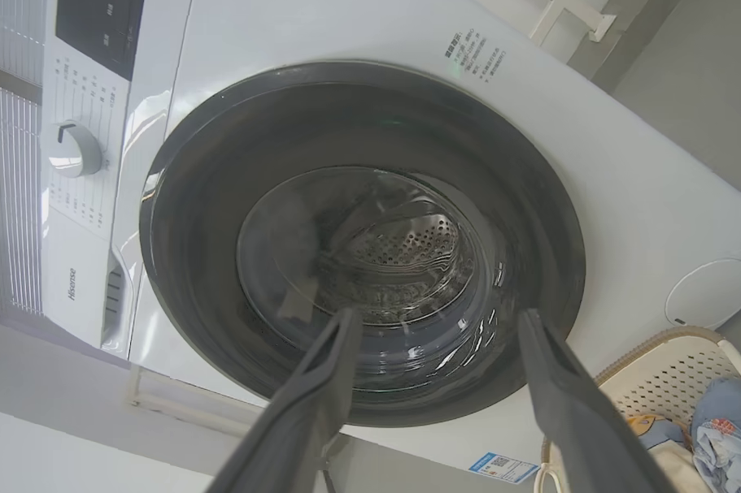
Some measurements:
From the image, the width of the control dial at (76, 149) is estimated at 53 mm.
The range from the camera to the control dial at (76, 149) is 384 mm.
